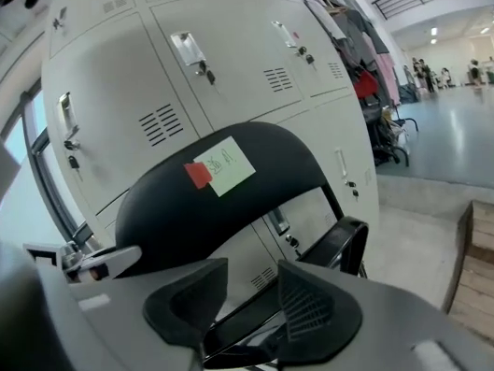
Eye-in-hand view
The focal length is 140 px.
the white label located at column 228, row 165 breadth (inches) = 2.6
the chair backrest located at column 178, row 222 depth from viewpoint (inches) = 8.4
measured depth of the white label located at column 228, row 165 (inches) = 9.2
